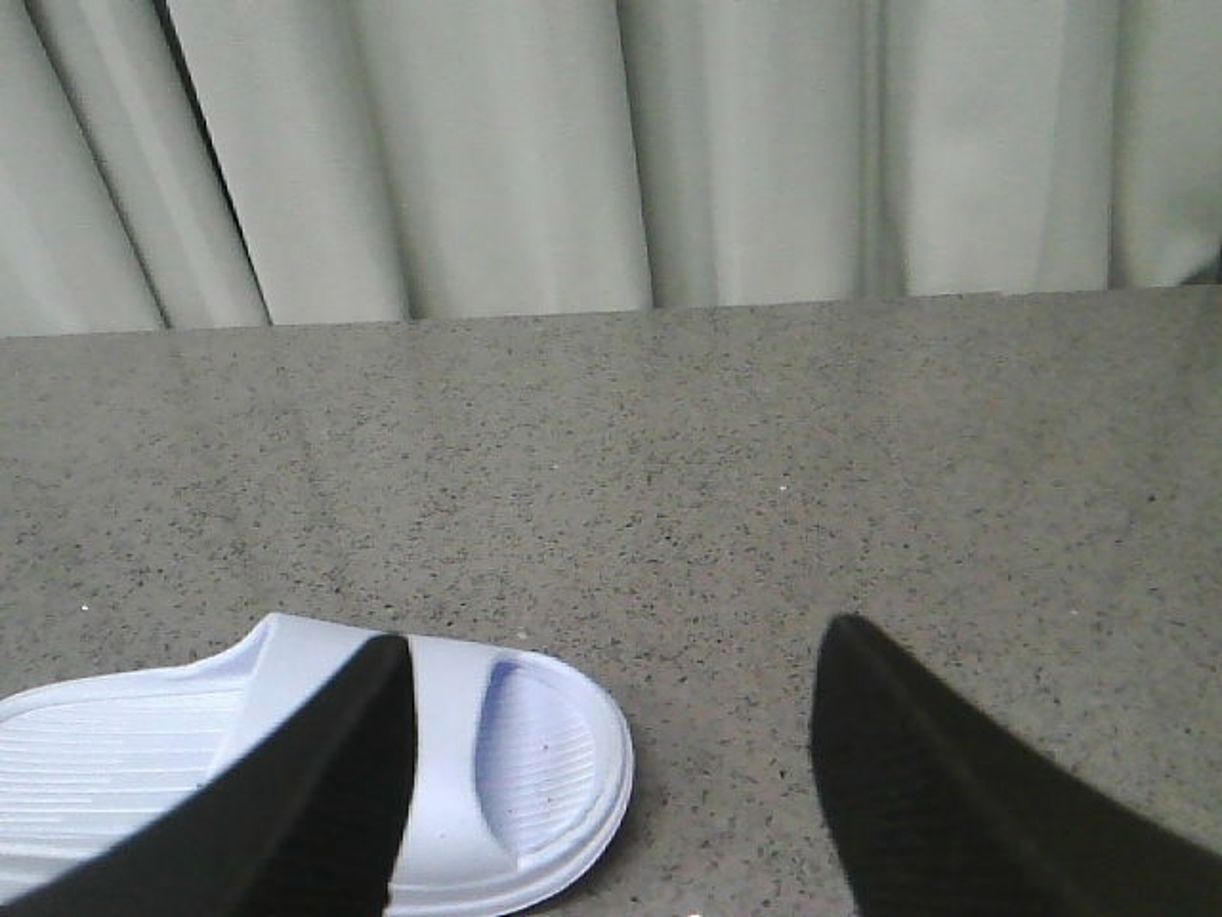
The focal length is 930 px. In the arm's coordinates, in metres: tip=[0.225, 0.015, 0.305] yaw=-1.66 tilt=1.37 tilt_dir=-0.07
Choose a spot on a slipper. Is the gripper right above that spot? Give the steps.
Slipper: pixel (524, 746)
Spot straight below the gripper: below the image
Offset right in the image ~ -0.047 m
Offset up in the image ~ 0.134 m
Image right, in the arm's axes = (cos(yaw), sin(yaw)) = (cos(-1.66), sin(-1.66)) = (-0.089, -0.996)
Image up, in the arm's axes = (-sin(yaw), cos(yaw)) = (0.996, -0.089)
Move = offset right * image right + offset up * image up = -0.047 * (-0.089, -0.996) + 0.134 * (0.996, -0.089) = (0.138, 0.035) m
Target = tip + move = (0.225, 0.015) + (0.138, 0.035) = (0.363, 0.050) m
Length of the move = sqrt(0.138**2 + 0.035**2) = 0.142 m
Lined up (within 0.02 m)? 0.142 >= 0.02, so no
